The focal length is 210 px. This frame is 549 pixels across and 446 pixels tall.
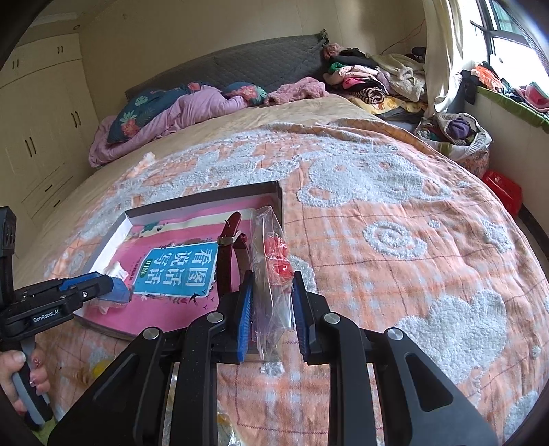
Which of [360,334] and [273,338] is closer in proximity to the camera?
[360,334]

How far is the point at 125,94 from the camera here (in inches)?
66.33

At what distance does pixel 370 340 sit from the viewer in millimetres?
65

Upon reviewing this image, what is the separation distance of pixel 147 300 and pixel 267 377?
0.540 feet

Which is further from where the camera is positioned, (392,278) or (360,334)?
(392,278)

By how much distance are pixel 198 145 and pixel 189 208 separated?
0.482m

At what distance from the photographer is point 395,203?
26.7 cm

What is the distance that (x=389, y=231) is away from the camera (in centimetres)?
22.5

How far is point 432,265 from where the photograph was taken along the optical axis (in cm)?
17.4

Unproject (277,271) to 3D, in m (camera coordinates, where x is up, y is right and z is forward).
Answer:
(-0.024, 0.002, 0.110)

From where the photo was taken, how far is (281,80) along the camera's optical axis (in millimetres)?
1560

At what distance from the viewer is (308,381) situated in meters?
0.128

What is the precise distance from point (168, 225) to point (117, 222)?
112mm

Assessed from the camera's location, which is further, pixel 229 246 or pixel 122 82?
pixel 122 82

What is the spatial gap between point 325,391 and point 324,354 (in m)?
0.101

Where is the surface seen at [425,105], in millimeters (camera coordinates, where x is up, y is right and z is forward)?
(864, 1103, 1029)

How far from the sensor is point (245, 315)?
81 millimetres

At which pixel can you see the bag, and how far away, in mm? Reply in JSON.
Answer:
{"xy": [271, 274], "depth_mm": 108}
